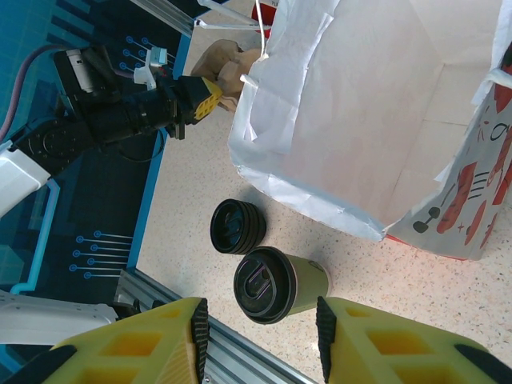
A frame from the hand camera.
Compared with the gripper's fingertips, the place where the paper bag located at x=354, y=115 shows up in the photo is higher.
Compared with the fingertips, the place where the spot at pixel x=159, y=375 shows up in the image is lower.
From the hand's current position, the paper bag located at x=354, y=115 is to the right.
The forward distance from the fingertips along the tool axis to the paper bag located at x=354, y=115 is 235 mm.
